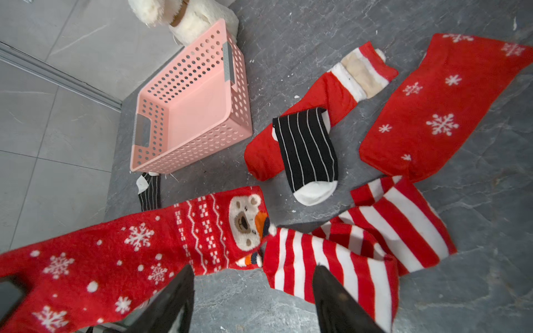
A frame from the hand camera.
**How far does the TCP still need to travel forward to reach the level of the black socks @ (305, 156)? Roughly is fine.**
7 inches in the pointing direction.

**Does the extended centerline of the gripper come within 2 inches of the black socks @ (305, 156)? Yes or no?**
no

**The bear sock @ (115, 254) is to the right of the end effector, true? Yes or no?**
no

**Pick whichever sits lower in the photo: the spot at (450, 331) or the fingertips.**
In the photo, the spot at (450, 331) appears lower than the fingertips.

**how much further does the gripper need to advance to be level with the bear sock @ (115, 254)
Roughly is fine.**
2 inches or so.

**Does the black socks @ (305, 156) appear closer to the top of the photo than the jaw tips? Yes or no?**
Yes.

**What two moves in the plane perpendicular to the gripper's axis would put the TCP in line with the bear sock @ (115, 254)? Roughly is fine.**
You'd move 5 inches to the left and 2 inches down.

